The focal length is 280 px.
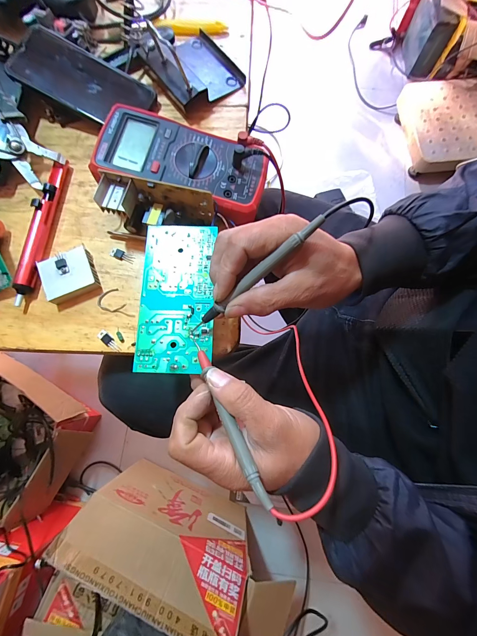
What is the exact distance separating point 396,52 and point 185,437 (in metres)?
1.590

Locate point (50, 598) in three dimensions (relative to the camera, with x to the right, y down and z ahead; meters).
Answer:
(-0.311, 0.465, 0.465)

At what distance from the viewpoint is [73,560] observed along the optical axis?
0.413 metres

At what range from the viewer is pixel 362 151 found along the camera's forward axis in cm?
100.8

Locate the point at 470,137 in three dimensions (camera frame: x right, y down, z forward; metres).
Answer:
(0.738, -0.573, 0.899)

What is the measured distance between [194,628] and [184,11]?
2.929 ft

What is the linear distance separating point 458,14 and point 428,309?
1224mm

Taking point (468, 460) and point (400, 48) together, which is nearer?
point (468, 460)

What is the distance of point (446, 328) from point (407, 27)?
1.403 meters

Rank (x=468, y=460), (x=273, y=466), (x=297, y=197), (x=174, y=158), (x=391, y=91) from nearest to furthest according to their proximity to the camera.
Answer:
1. (x=273, y=466)
2. (x=468, y=460)
3. (x=174, y=158)
4. (x=297, y=197)
5. (x=391, y=91)

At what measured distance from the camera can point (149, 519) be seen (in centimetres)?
51.0

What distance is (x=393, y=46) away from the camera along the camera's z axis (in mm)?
1106

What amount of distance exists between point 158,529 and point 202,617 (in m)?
0.138

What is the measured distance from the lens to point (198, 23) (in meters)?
0.395

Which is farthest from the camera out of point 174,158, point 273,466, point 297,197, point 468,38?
point 468,38

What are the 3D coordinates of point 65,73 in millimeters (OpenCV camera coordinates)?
(-208, -293, 341)

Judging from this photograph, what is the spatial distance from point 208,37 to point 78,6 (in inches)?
6.59

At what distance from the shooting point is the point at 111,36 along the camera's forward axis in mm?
390

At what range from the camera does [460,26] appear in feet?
3.001

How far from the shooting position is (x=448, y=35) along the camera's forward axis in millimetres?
953

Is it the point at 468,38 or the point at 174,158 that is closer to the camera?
the point at 174,158

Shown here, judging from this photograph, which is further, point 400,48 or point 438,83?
point 400,48

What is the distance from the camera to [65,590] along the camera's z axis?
0.463m
